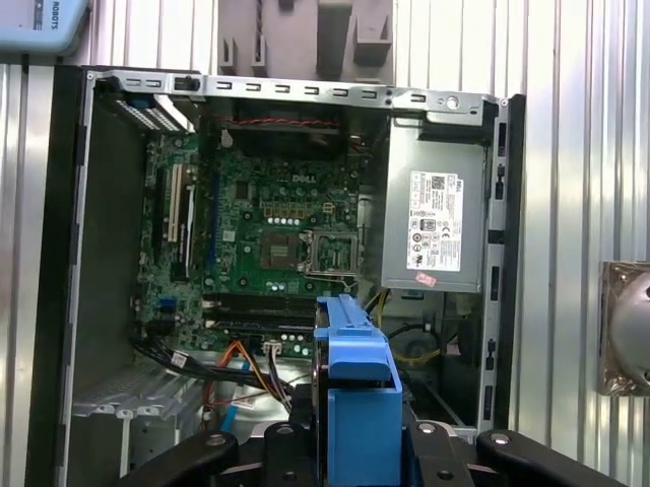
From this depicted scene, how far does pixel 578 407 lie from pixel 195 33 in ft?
2.116

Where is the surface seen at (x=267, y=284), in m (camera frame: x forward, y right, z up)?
(0.455, -0.062, -0.041)

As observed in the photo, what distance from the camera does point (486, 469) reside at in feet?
0.350

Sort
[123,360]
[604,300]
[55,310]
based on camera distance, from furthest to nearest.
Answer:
[604,300] > [123,360] > [55,310]

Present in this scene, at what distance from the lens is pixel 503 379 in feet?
0.995

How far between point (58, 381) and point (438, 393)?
0.362 metres

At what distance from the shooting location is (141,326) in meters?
0.447

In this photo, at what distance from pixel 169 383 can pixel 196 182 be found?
19.9cm

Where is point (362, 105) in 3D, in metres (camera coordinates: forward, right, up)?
(0.307, 0.030, 0.109)

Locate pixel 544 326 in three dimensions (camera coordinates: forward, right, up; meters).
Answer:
(0.481, 0.267, -0.094)

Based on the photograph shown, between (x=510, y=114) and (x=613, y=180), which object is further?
(x=613, y=180)

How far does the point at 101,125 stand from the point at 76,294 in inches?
5.47

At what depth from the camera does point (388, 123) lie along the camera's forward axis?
330 mm

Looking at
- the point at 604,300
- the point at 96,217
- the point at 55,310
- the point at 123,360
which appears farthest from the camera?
the point at 604,300

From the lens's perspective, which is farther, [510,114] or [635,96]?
[635,96]

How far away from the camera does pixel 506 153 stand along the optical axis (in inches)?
12.23

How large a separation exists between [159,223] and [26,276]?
179mm

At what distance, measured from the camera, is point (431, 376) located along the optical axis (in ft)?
1.494

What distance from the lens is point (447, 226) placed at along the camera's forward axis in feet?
1.045

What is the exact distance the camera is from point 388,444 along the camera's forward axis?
0.113 metres

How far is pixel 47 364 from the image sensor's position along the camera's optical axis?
296 mm

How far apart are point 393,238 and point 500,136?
0.115 metres

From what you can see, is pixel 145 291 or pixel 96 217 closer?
pixel 96 217
